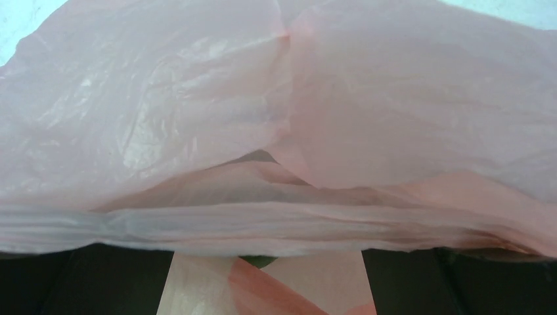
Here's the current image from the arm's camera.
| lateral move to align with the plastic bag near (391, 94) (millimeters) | 83 to the right |
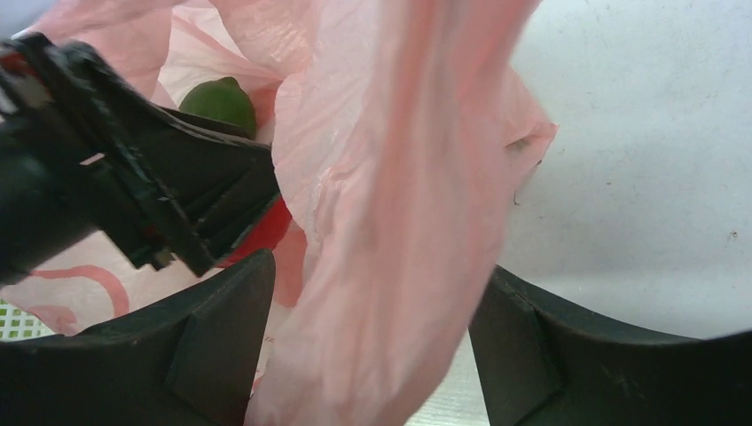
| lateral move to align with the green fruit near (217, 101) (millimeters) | 117 to the left |
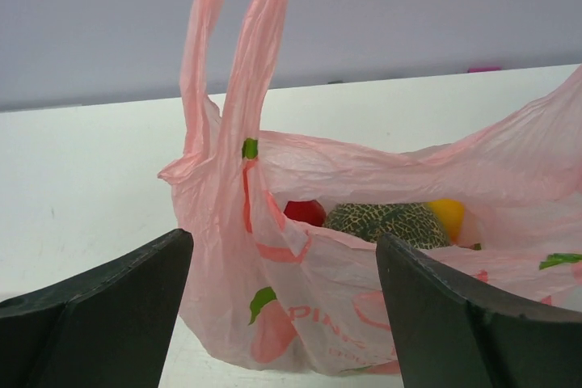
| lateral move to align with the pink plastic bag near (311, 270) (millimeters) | 15 to the right |
